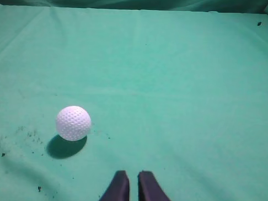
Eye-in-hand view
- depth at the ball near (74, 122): 29.4 cm
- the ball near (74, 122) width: 3.8 cm
